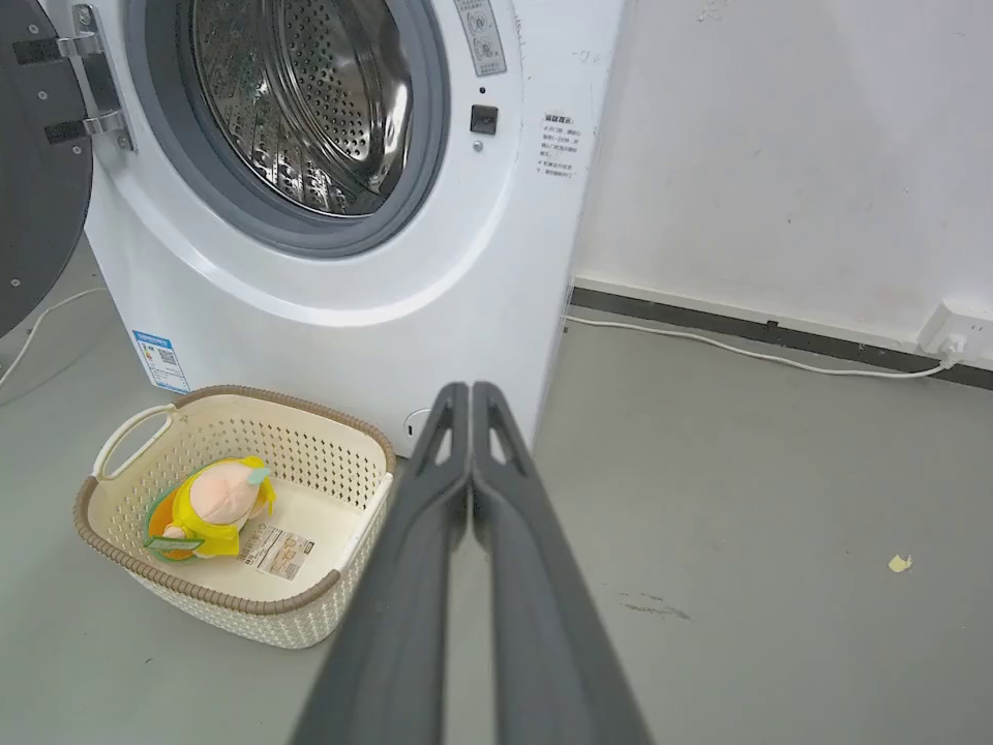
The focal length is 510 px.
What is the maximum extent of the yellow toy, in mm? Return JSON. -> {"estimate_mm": 147}
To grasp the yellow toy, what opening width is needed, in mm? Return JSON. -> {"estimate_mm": 97}
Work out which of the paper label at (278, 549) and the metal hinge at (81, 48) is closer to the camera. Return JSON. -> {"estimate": "metal hinge"}
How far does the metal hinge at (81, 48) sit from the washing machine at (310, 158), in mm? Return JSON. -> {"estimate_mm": 238}
